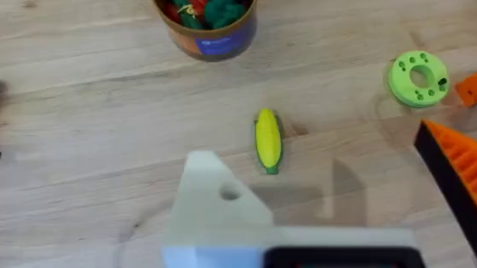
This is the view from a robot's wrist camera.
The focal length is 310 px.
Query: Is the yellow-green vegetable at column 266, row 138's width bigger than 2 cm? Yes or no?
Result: yes
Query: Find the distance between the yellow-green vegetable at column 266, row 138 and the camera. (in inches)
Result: approximately 16.6 in
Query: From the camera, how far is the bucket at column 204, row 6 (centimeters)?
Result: approximately 43.1 cm
